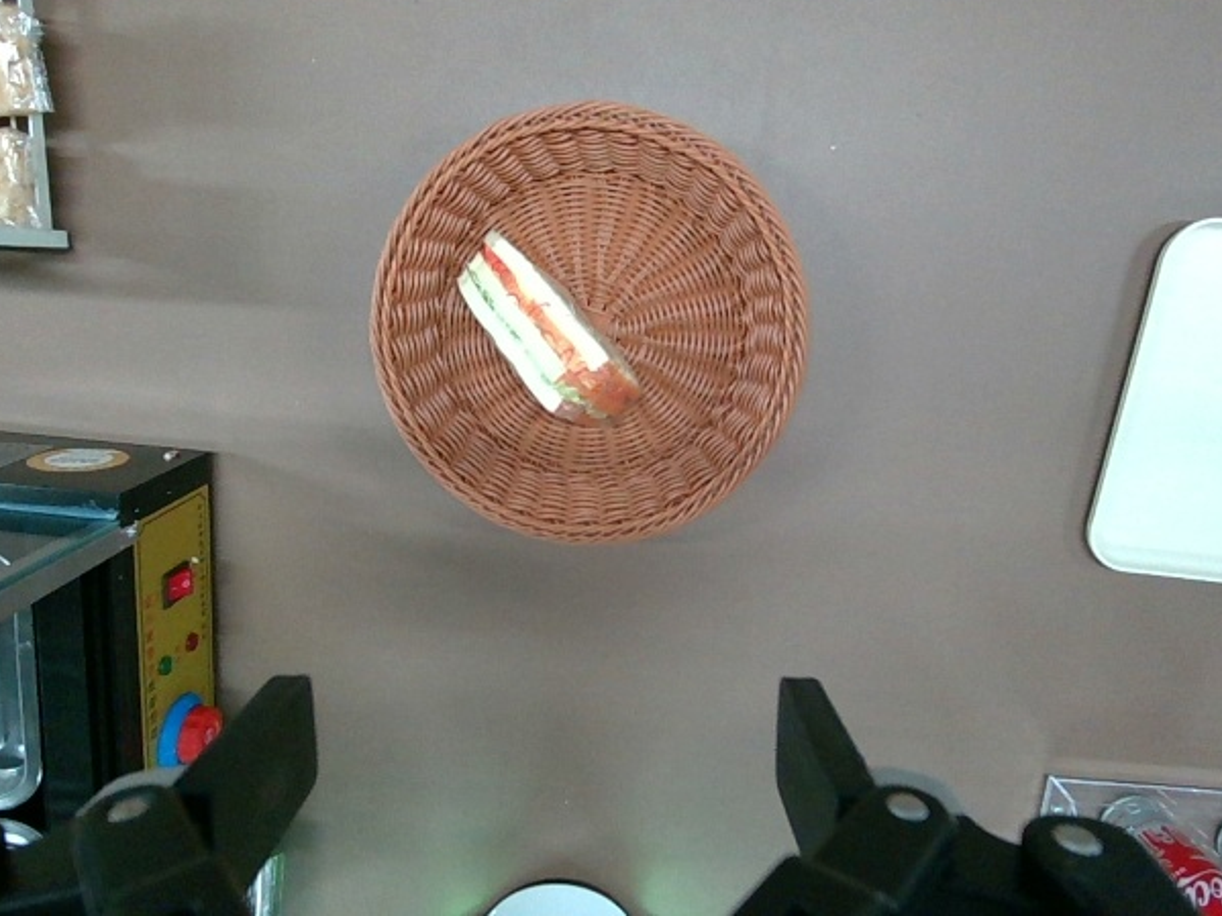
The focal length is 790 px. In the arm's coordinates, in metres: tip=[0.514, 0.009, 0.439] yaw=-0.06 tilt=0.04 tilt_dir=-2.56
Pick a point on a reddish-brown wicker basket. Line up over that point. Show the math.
Reddish-brown wicker basket: at (662, 237)
Where the gripper would land: (610, 395)
Gap right in the picture ≈ 0.038 m
Gap up in the picture ≈ 0.114 m
Picture right, in the arm's axes = (cos(yaw), sin(yaw)) = (cos(-0.06), sin(-0.06)) = (0.998, -0.060)
Picture up, in the arm's axes = (-sin(yaw), cos(yaw)) = (0.060, 0.998)
Move = gap right × picture right + gap up × picture up = 0.038 × (0.998, -0.060) + 0.114 × (0.060, 0.998) = (0.045, 0.111) m
New position = tip + move = (0.514, 0.009) + (0.045, 0.111) = (0.559, 0.120) m
Length of the move = √(0.045² + 0.111²) = 0.120 m
Lined up before the move (within 0.02 m)? 0.120 ≥ 0.02, so no
